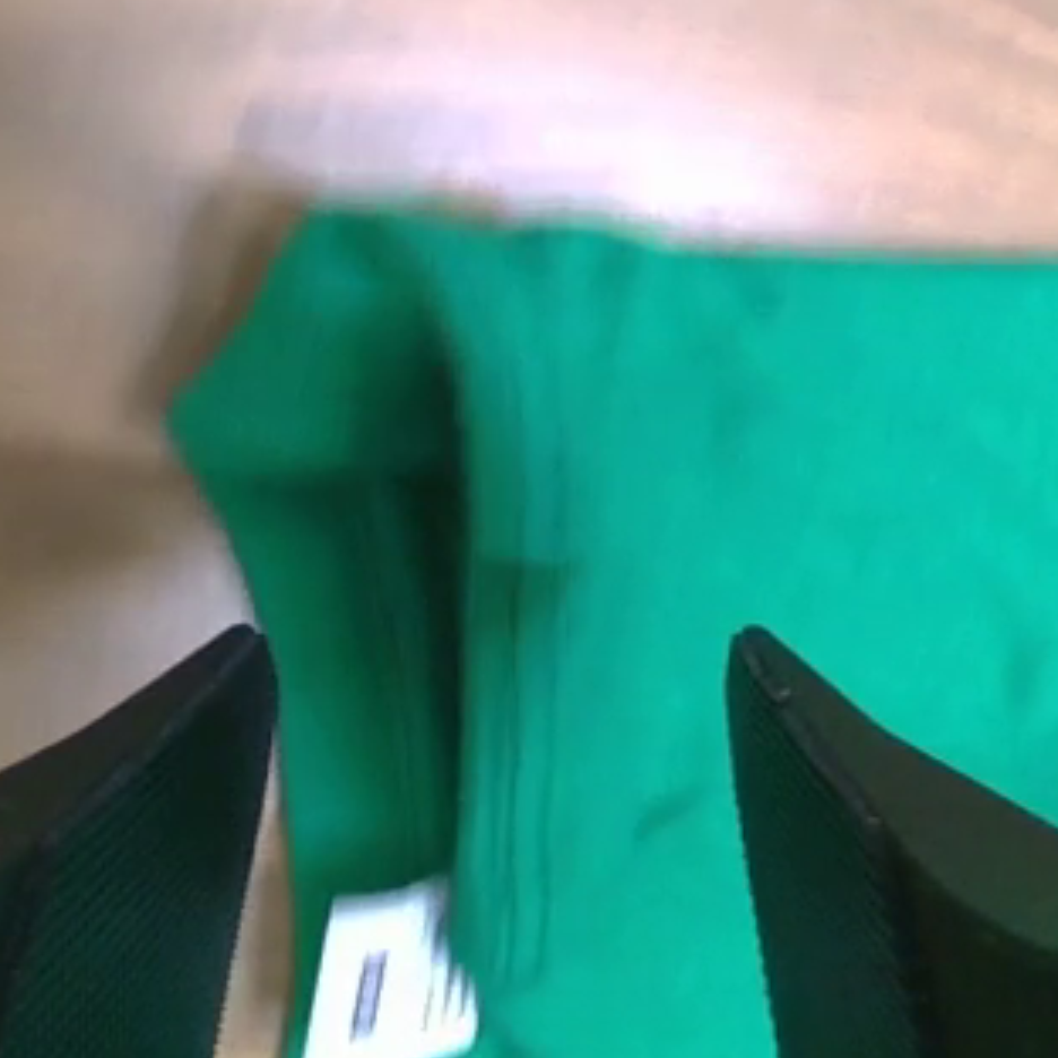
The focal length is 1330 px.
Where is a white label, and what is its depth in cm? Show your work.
Position in the image: (391, 998)
Opposite edges: (314, 1001), (461, 973)
Size in the image = sqrt((461 - 314)^2 + (1001 - 973)^2) = 150 px
True size: about 2.2 cm
Distance from the camera = focal length * true size / size in the image = 1330 * 2.2 / 150 = 19.5 cm
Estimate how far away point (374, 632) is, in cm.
17.5
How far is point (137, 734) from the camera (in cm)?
11.0
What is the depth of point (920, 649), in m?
0.231
